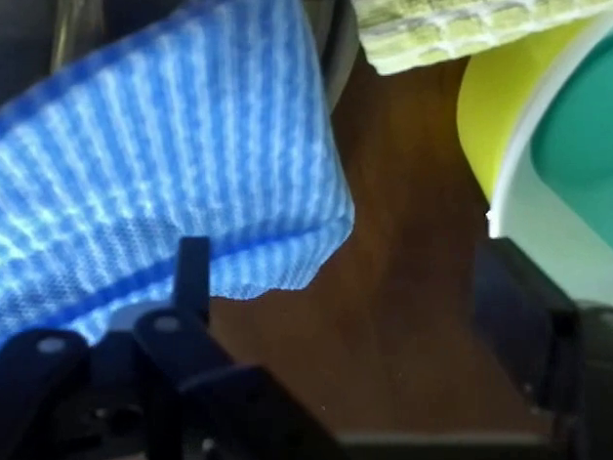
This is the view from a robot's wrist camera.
What's the camera's distance to the bowl seen at (492, 104) in mm?
=> Around 242 mm
What is the Euclidean distance between the bowl seen at (492, 104) and the spot at pixel (184, 387) in mm?
=> Around 173 mm
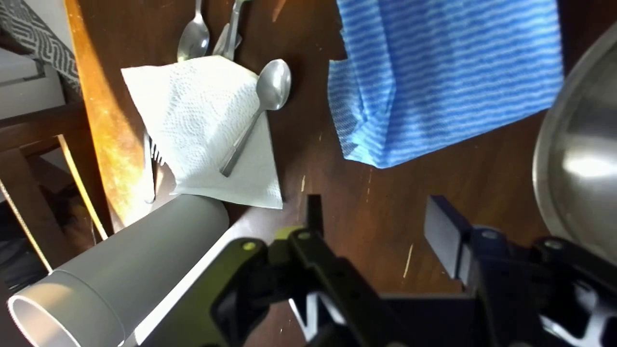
What's the camera's distance to the spot at pixel (528, 153) in mm?
=> Around 270 mm
What is the Euclidean distance between the blue cloth seen at (458, 72) and the spot at pixel (310, 332) in mm?
=> Around 217 mm
